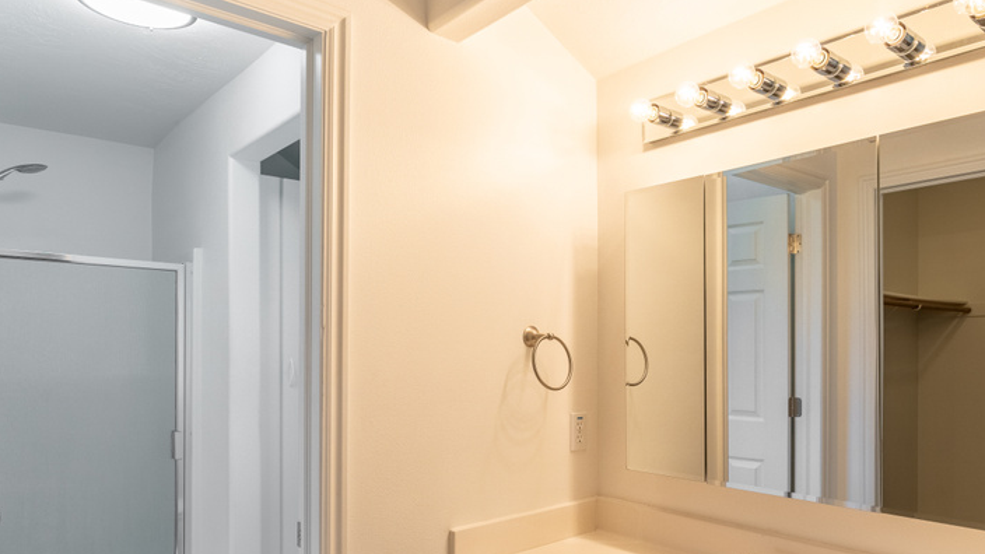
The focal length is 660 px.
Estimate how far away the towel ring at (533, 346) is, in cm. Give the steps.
Edge pixels: (533, 325), (554, 391)
Real size ≈ 18.1 cm
Apparent size = √((554 − 533)² + (391 − 325)²) = 69 px
Depth = focal length × real size ÷ apparent size = 660 × 18.1 ÷ 69 = 173.1 cm
